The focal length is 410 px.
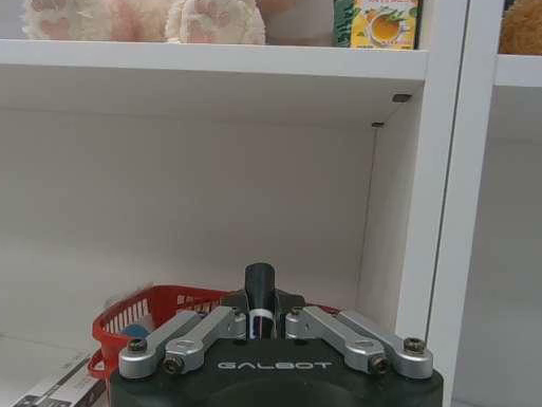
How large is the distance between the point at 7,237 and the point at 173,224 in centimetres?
25.0

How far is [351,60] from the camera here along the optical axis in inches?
10.01

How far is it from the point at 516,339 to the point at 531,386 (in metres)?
0.055

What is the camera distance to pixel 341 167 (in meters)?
0.487

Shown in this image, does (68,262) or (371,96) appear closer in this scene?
(371,96)

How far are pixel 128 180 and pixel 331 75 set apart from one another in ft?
1.146

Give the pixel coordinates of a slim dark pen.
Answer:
(258, 290)

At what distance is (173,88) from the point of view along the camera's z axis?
329 mm

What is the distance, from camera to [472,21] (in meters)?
0.247

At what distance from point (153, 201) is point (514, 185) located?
1.378 feet

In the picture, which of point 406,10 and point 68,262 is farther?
point 68,262

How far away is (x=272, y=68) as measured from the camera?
0.856 ft

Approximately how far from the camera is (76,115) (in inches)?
20.74

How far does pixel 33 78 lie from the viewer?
331 millimetres

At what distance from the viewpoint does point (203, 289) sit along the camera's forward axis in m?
0.513

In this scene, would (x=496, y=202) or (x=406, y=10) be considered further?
(x=496, y=202)

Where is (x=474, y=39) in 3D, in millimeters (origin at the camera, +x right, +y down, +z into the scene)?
(117, -95, 247)

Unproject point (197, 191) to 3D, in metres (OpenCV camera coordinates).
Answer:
(-0.092, -0.014, 0.512)
